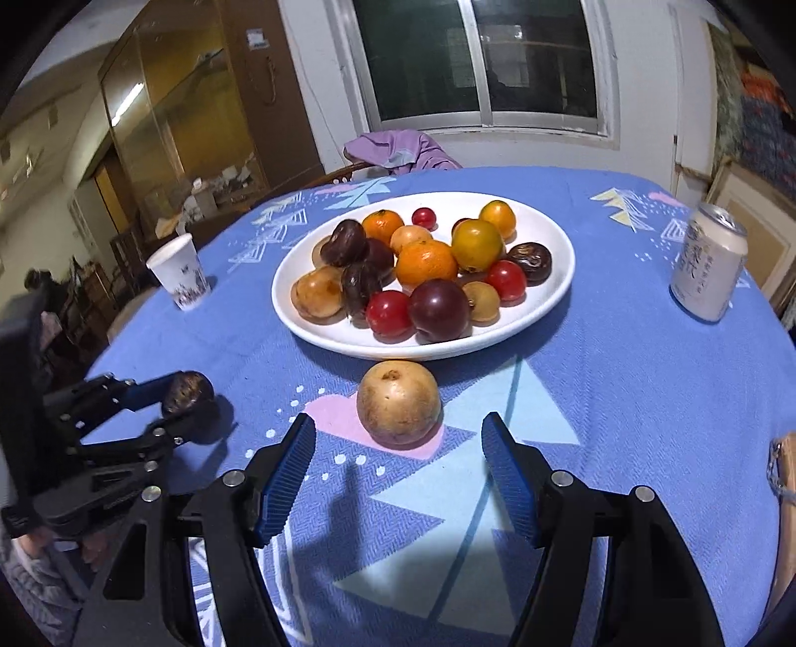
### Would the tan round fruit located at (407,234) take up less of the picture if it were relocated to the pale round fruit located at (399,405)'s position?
no

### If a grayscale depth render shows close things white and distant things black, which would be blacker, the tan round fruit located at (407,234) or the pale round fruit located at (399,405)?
the tan round fruit

